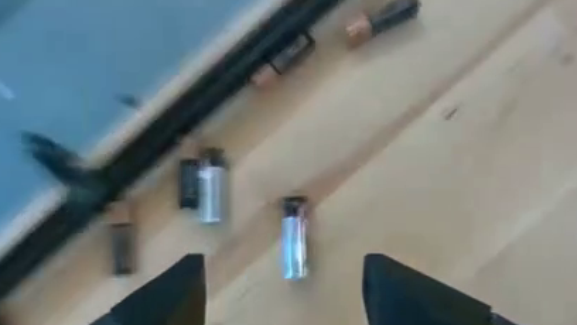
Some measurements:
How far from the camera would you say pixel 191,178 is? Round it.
Approx. 30cm
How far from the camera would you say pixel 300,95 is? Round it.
Approx. 31cm
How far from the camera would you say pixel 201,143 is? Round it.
Approx. 31cm
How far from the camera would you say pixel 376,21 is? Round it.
Approx. 31cm
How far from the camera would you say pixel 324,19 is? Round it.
Approx. 32cm
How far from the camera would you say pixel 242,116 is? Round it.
Approx. 31cm
